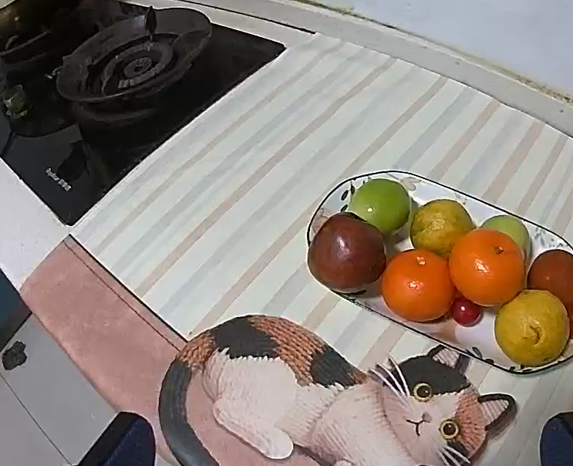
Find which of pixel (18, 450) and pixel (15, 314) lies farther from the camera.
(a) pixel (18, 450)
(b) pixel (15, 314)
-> (b)
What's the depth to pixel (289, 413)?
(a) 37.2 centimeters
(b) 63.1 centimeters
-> (a)
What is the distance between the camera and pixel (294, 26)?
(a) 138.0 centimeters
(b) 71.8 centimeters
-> (b)
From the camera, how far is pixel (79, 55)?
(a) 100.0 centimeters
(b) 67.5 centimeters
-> (b)
